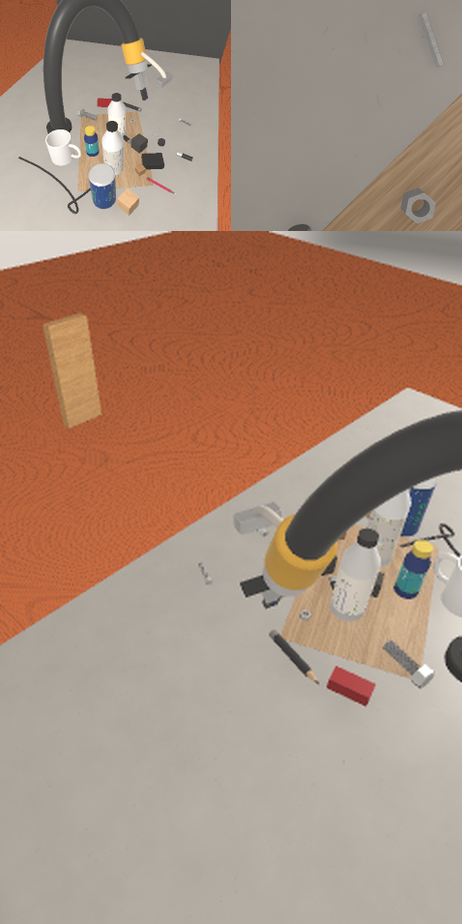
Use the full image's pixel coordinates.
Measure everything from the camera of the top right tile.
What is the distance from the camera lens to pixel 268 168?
166 mm

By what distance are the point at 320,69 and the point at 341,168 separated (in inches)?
2.28

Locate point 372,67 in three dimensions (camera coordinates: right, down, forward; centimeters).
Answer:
(1.4, -2.7, 17.0)

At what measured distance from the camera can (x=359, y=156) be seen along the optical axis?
0.17m

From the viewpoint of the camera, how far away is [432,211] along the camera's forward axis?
0.570ft

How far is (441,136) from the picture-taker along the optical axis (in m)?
0.18

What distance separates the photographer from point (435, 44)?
170 mm

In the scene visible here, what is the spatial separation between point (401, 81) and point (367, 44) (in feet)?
0.09

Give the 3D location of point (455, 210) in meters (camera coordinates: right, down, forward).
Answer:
(0.065, 0.057, 0.185)

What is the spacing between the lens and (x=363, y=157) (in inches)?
6.85

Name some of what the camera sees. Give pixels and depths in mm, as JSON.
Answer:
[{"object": "nut", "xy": [420, 213], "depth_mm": 178}]

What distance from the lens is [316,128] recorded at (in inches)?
6.62

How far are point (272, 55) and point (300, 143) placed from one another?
0.168 feet

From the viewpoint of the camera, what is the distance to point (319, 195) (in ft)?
0.56
